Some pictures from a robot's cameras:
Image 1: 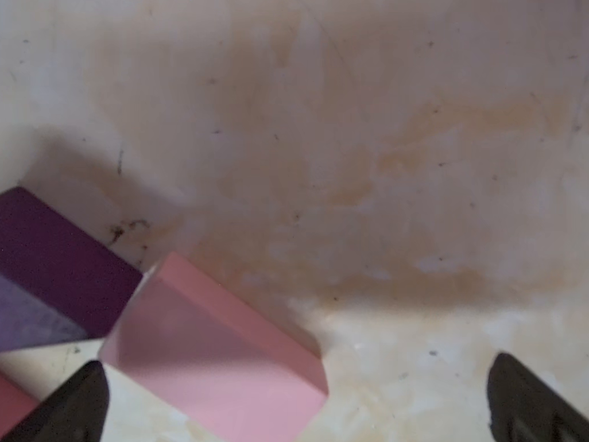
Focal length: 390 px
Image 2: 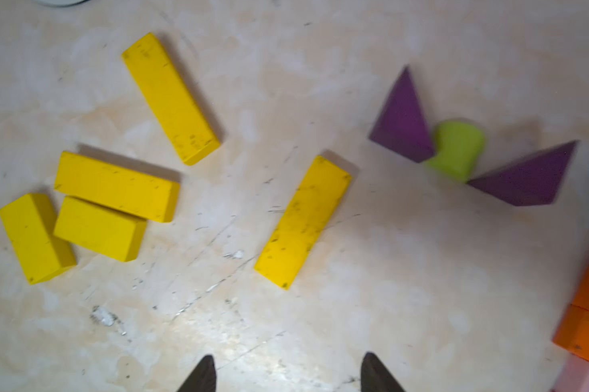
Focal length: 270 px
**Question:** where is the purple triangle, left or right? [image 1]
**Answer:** left

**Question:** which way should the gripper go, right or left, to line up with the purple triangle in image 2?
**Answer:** right

